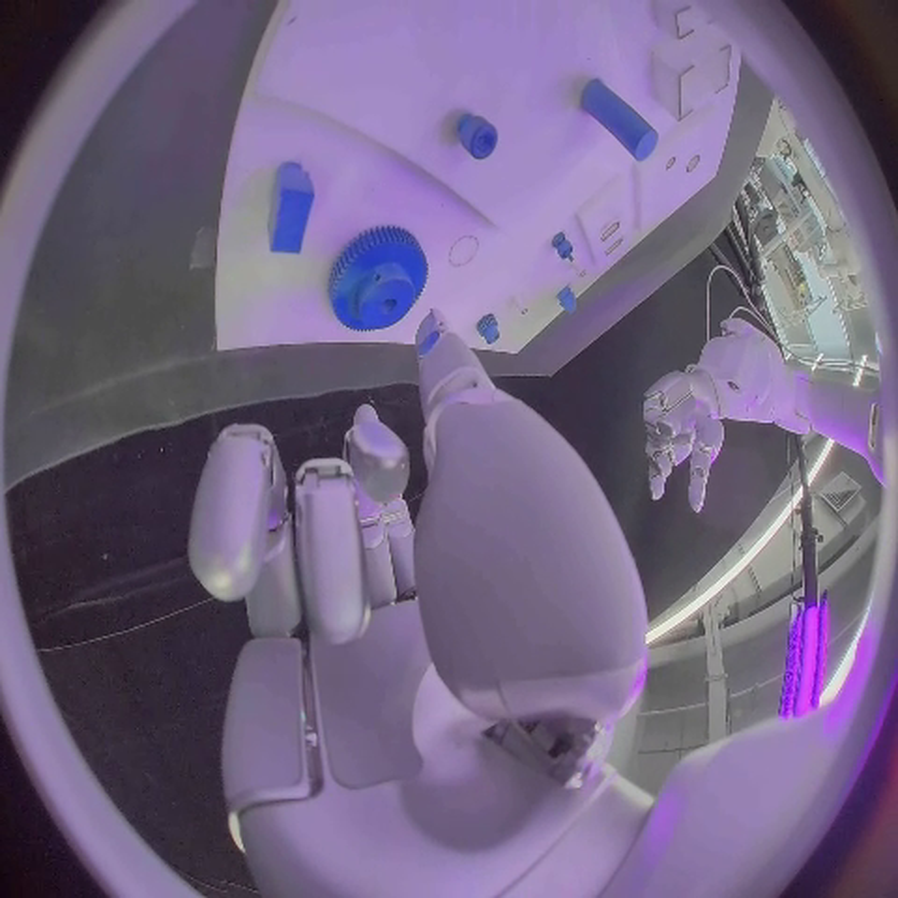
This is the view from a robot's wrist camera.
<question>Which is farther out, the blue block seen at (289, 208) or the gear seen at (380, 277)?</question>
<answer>The gear</answer>
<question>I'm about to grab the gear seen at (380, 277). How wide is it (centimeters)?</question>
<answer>5.8 cm</answer>
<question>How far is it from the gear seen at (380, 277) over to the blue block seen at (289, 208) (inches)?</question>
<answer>2.4 in</answer>
